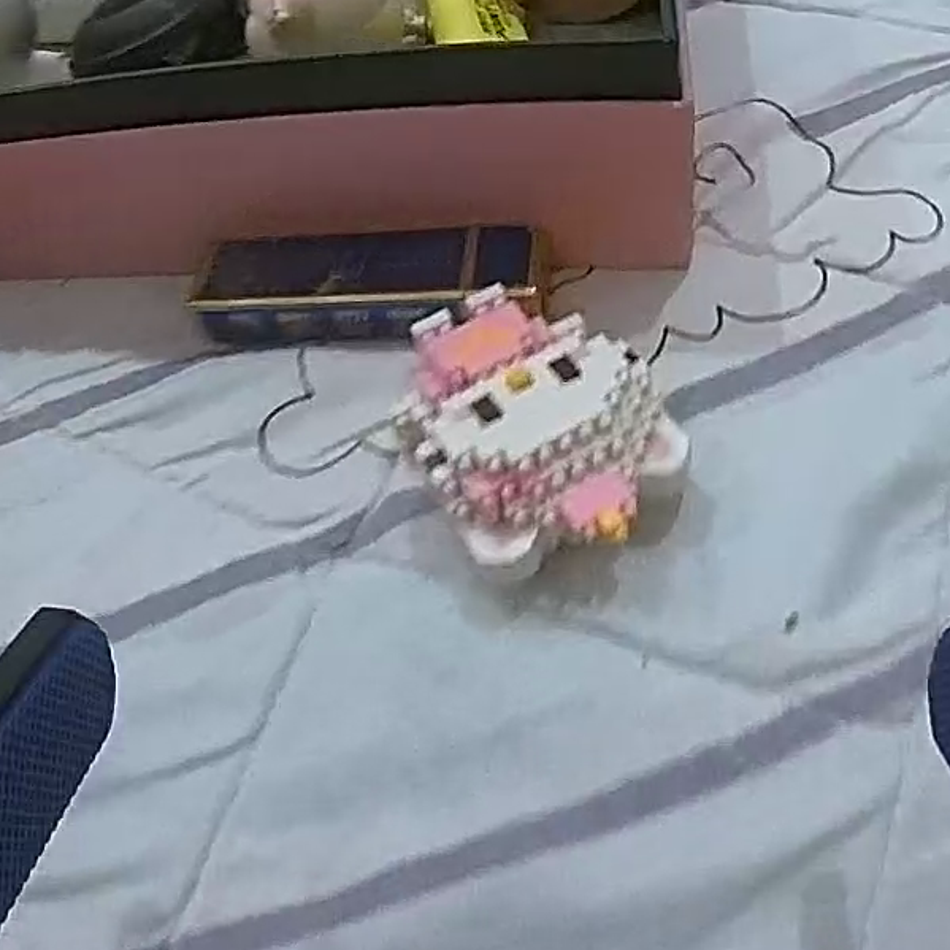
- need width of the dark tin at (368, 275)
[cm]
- Somewhere near 2.4 cm.
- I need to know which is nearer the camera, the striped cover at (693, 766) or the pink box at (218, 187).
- The striped cover, I think.
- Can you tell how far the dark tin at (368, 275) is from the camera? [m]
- Somewhere near 0.209 m.
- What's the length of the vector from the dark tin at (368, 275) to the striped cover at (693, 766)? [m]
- I get 0.120 m.
